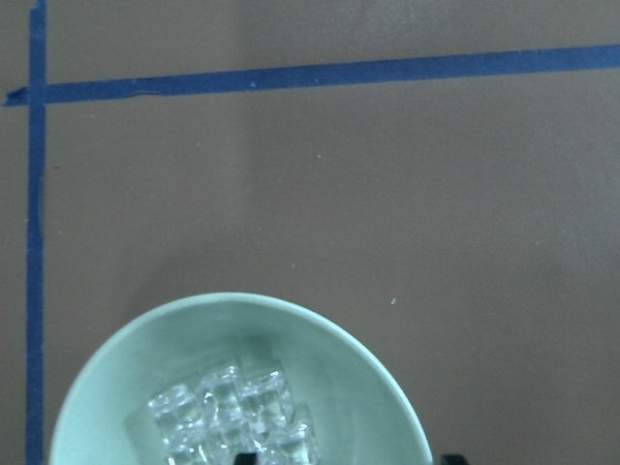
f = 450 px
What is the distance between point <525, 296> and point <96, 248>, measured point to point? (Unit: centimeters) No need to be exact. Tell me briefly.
Point <96, 248> lies at a distance from point <525, 296> of about 20 cm.
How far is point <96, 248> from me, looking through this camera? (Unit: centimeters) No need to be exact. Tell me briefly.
The z-distance from the camera to point <96, 248> is 22 cm.
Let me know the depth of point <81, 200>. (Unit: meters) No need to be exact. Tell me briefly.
Point <81, 200> has a depth from the camera of 0.22 m.
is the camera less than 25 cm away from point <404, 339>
yes
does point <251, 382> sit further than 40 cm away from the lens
no
